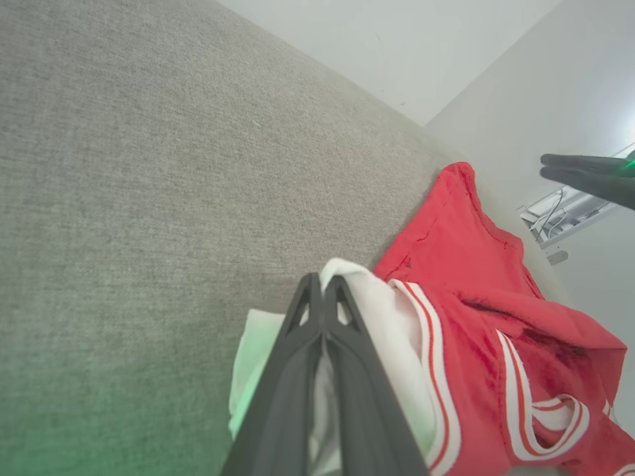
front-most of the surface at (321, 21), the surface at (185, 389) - the surface at (185, 389)
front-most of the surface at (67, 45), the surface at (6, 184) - the surface at (6, 184)
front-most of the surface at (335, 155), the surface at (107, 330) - the surface at (107, 330)
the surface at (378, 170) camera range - 23.7 centimetres
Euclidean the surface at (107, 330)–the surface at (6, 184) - 5.5 centimetres
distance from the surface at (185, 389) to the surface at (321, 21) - 52.0 centimetres
